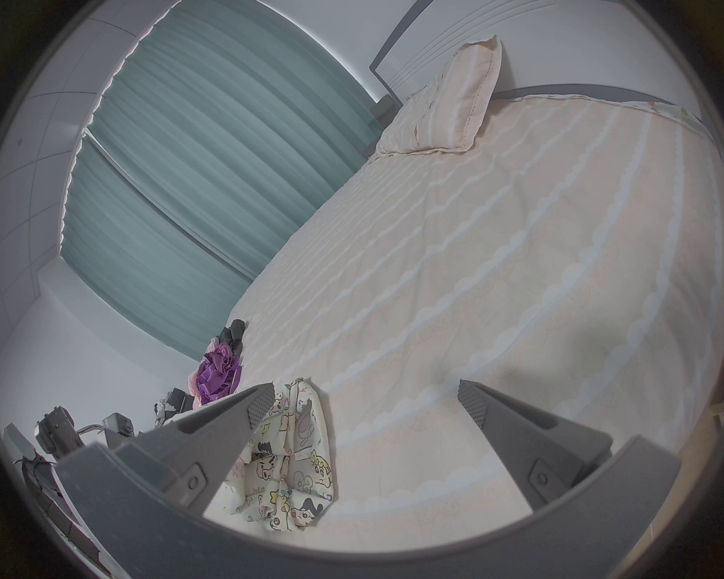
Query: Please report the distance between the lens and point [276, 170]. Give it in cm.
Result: About 122.6 cm from the camera.
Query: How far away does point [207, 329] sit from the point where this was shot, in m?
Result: Close to 1.784 m.
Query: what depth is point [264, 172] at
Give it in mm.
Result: Close to 1210 mm.
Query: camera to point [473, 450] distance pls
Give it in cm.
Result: About 10.7 cm.
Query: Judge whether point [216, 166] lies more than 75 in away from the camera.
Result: Nope
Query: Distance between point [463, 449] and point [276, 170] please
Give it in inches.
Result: Around 65.0 in, point to point.
